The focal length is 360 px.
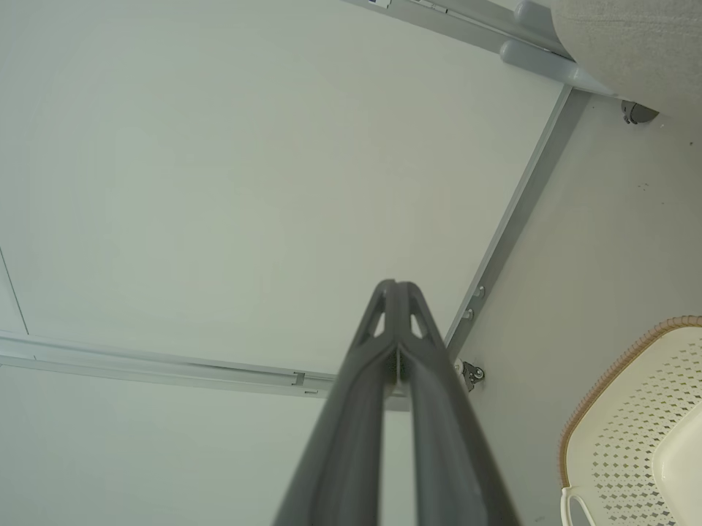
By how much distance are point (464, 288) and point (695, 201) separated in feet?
1.848

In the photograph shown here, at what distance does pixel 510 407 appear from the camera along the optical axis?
808 mm

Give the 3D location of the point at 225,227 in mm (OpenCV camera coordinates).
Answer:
(-292, -83, 872)

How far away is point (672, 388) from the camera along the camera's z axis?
1.272 ft

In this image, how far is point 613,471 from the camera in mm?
428

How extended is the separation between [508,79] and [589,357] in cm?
56.4

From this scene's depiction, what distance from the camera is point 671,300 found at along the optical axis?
1.549 feet

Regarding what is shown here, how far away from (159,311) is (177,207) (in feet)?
1.061

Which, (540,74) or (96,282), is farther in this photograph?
(96,282)

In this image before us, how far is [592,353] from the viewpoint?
0.601m

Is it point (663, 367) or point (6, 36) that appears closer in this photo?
point (663, 367)

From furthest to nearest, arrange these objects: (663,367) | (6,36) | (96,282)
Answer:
(96,282) → (6,36) → (663,367)

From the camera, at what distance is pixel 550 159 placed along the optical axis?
2.548 ft

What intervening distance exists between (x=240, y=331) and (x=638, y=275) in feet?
3.090

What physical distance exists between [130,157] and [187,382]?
565 millimetres

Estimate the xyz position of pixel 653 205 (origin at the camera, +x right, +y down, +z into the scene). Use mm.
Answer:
(487, -93, 524)

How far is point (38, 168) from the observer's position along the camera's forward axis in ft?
2.614

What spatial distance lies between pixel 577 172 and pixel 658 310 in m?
0.345

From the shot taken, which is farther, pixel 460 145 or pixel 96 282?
pixel 96 282

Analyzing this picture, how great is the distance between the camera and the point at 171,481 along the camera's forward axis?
0.766m

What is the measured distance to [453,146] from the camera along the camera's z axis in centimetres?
76.7

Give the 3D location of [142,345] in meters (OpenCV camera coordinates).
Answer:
(-0.585, 0.233, 1.061)

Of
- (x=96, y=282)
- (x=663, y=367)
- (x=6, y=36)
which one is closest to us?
(x=663, y=367)
